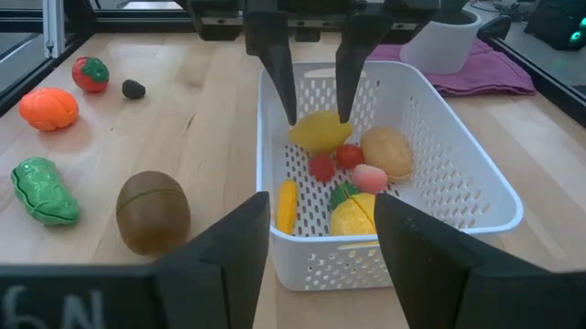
<question>If you flipped this picture across its horizontal axis, on which side of the orange toy fruit located at (48, 109) would the tan potato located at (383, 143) be: left or right?</question>
<answer>right</answer>
<question>If the tan potato and the orange toy fruit located at (48, 109) were swept leftward together in the camera's view, which of the tan potato or the orange toy fruit located at (48, 109) would be at the back, liable to be bumped from behind?</question>
<answer>the tan potato</answer>
